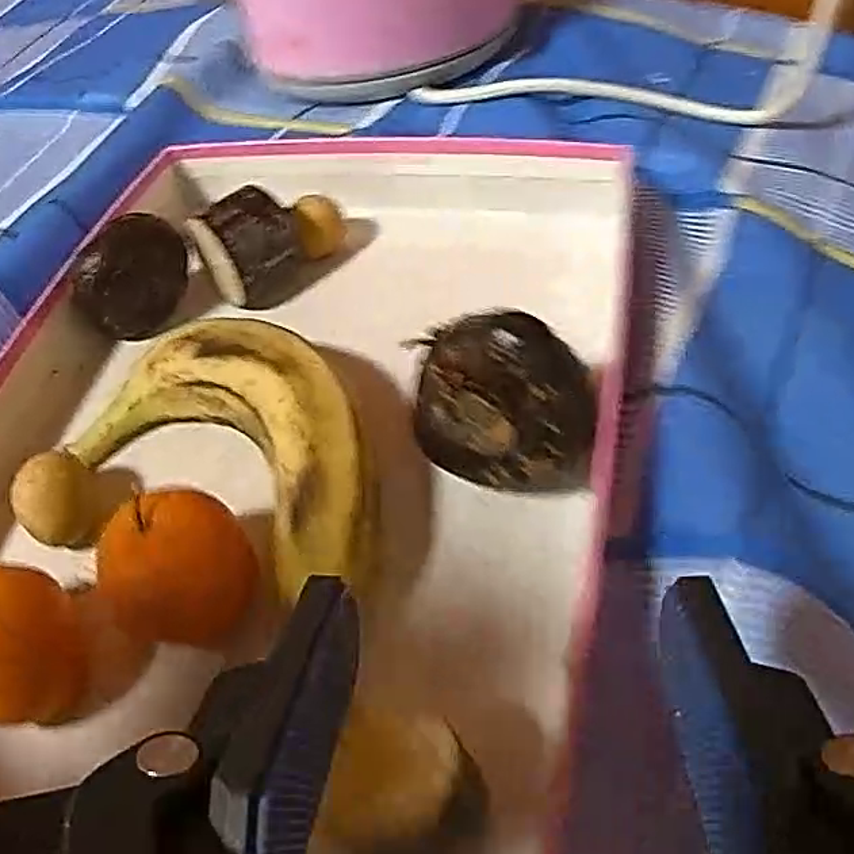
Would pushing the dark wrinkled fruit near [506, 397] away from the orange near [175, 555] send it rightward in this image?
yes
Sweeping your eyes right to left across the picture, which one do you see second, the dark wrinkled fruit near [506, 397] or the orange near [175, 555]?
the orange
